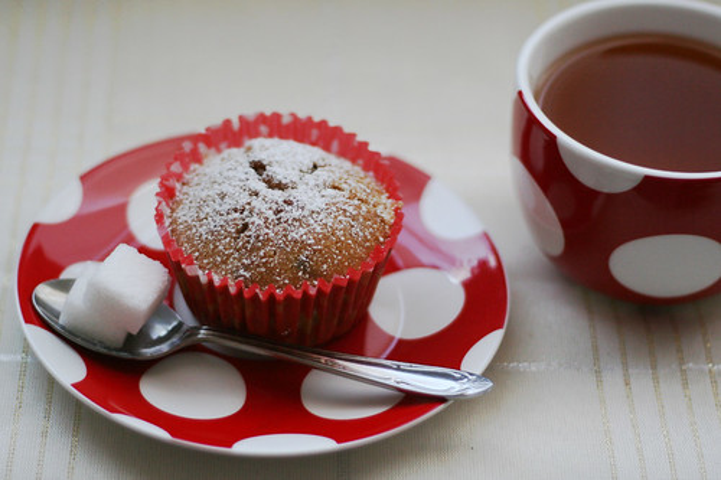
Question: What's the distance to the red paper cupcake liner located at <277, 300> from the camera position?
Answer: around 37.4 cm

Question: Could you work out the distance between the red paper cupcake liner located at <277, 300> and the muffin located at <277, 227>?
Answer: around 2.3 cm

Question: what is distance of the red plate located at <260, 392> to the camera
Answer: around 37.7 cm

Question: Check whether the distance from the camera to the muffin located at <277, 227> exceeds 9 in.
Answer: yes

